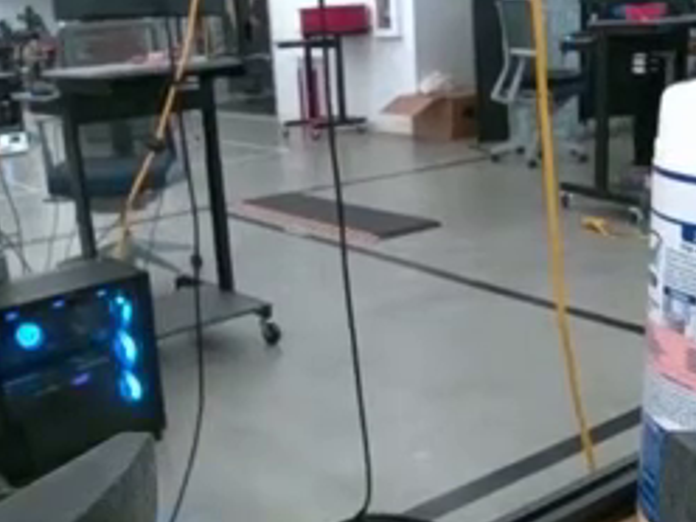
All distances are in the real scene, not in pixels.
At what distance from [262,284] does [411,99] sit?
2582 millimetres

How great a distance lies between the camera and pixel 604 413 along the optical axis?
6.613 ft

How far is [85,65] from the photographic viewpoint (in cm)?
242.2

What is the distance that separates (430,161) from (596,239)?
1.61 metres

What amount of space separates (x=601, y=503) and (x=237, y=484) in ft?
5.02

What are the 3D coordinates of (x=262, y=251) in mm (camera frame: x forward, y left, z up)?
(3617, 343, 35)

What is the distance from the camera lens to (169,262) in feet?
10.06

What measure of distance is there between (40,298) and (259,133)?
367.1 centimetres

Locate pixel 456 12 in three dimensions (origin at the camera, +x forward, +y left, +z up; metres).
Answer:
(5.422, -0.628, 1.450)

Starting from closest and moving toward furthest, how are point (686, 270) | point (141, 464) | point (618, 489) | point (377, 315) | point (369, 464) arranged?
1. point (141, 464)
2. point (686, 270)
3. point (618, 489)
4. point (369, 464)
5. point (377, 315)

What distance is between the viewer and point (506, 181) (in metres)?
4.31

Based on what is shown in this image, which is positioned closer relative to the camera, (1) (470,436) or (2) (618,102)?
(1) (470,436)

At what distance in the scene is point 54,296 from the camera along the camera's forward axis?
1.89m

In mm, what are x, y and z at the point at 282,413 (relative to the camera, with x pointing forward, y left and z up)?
(2188, 161, -372)

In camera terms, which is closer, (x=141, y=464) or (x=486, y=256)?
(x=141, y=464)

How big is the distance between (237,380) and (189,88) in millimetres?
813

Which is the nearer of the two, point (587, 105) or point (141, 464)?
point (141, 464)

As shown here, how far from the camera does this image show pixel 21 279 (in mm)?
1985

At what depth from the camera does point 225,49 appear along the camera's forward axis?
2.54m

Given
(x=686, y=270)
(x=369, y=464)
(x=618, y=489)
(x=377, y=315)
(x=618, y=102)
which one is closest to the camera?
(x=686, y=270)

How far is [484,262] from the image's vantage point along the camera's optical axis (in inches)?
125.22

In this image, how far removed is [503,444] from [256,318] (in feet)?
3.80

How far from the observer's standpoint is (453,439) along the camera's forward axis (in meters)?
1.98
